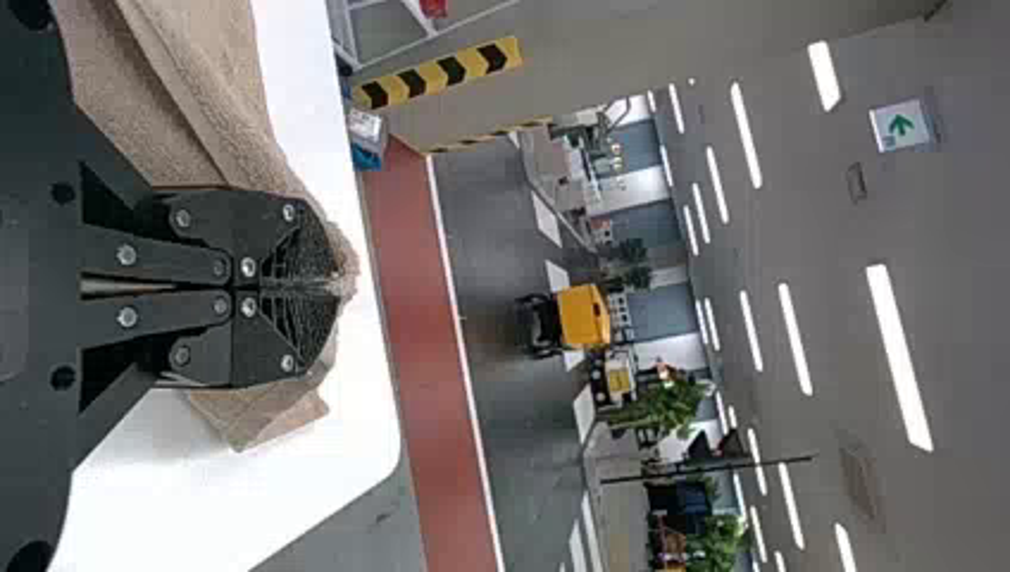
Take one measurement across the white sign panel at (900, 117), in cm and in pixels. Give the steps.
Actual size ≈ 23.1 cm
Opposite edges: (897, 102), (907, 146)
Apparent size = sqrt((907 - 897)^2 + (146 - 102)^2) = 45 px
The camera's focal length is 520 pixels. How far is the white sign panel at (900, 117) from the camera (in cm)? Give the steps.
Distance = focal length * actual size / apparent size = 520 * 23.1 / 45 = 266.9 cm
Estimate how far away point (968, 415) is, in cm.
282.1
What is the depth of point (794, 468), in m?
6.938
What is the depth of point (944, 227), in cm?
267.6
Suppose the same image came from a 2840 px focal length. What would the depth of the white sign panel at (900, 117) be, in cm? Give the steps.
Distance = focal length * actual size / apparent size = 2840 * 23.1 / 45 = 1457.9 cm
